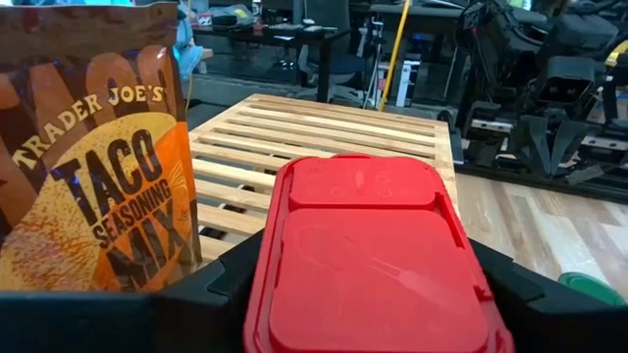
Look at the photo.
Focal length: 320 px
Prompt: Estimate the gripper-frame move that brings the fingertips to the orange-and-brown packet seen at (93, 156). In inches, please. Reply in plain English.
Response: Expressed in the hand's own frame, the displacement to the orange-and-brown packet seen at (93, 156) is 3 inches left, 1 inch up and 0 inches back.

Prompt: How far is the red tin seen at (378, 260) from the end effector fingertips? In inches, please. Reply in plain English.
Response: The separation between the fingertips and the red tin seen at (378, 260) measures 2 inches.

